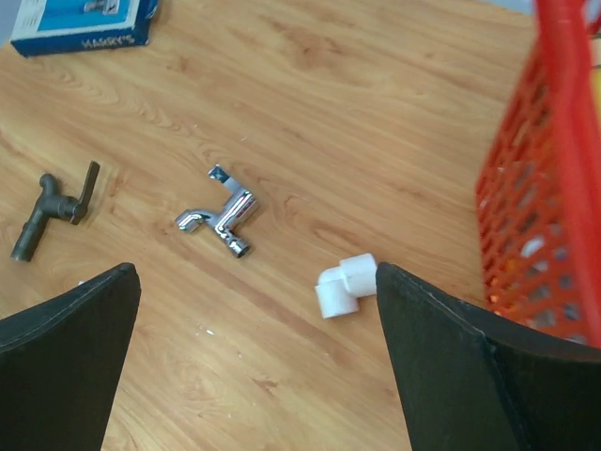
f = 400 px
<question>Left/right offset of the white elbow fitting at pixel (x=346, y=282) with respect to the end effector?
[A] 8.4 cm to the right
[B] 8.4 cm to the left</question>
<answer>[A]</answer>
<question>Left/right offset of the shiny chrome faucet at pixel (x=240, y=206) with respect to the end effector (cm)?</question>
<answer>1.2 cm to the left</answer>
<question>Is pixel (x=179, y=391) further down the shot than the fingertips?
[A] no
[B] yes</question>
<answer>[B]</answer>
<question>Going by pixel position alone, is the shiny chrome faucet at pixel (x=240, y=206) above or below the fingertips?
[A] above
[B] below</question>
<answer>[A]</answer>
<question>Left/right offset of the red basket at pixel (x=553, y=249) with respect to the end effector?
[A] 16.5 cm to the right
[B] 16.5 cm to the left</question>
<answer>[A]</answer>
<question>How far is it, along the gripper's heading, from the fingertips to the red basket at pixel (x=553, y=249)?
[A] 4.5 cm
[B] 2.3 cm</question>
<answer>[A]</answer>
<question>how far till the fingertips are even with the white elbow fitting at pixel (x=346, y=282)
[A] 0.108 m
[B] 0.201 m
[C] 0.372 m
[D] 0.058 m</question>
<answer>[A]</answer>
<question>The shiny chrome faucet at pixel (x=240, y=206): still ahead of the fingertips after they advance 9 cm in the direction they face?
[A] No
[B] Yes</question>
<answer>[B]</answer>
